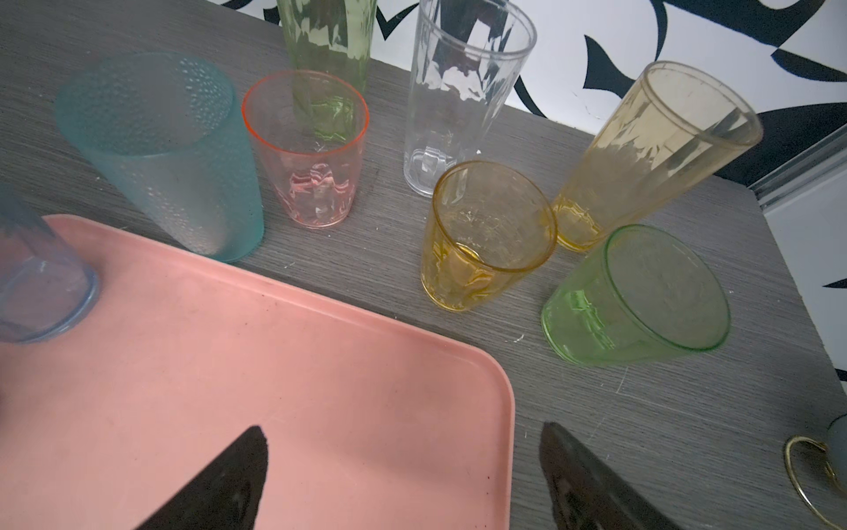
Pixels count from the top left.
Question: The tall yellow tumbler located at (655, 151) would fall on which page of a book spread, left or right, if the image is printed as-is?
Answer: Right.

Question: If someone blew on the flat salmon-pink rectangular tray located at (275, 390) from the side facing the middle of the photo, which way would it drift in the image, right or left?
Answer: Left.

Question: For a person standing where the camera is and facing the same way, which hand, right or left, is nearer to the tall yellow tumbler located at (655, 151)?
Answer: Right.

